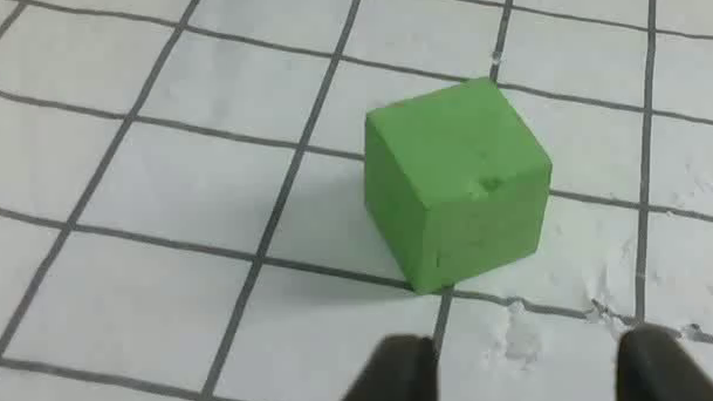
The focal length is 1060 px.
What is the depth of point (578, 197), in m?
0.29
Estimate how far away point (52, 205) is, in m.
0.27
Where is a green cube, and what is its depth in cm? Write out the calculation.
Location: (457, 181)
Edges: (423, 95), (492, 270)
Span in the image = √((492 − 423)² + (270 − 95)²) = 188 px
Actual span ≈ 4.7 cm
Distance from the camera = focal length × actual span ÷ span in the image = 1060 × 4.7 ÷ 188 = 26.5 cm
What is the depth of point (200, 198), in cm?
27.4
